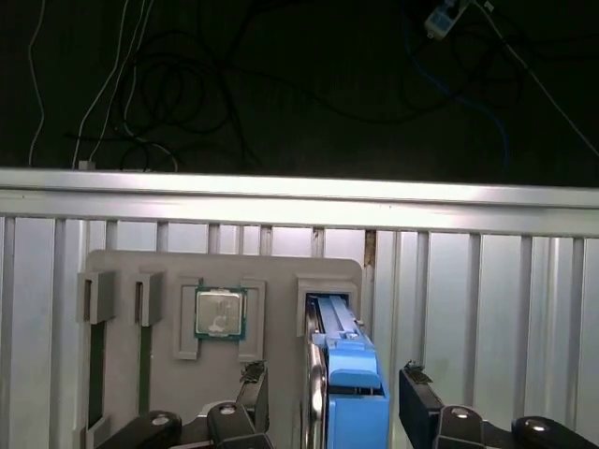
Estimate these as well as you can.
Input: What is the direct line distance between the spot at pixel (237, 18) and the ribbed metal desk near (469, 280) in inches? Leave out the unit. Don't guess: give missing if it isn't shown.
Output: 43.0
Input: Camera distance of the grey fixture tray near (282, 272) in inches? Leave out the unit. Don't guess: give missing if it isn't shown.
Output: 10.8
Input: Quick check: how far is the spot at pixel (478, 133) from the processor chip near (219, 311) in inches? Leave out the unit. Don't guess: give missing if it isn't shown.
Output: 42.2
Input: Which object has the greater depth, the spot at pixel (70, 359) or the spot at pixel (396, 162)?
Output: spot at pixel (396, 162)
